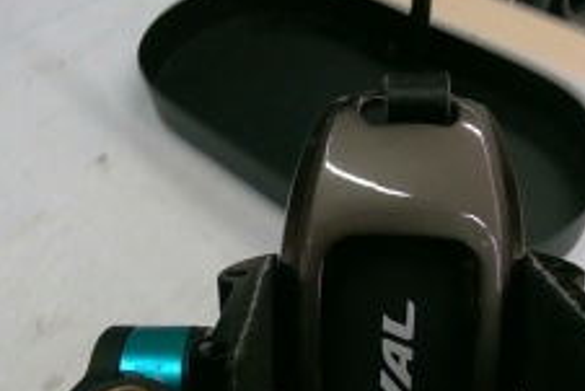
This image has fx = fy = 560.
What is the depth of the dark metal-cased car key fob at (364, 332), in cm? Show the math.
Real size ≈ 3.7 cm
Opposite edges: (280, 329), (499, 339)
Size in pixels = sqrt((499 - 280)^2 + (339 - 329)^2) = 219 px
Depth = focal length * real size / size in pixels = 560 * 3.7 / 219 = 9.5 cm
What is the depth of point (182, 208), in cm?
30.7
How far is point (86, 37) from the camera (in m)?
0.412
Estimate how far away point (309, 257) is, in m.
0.092
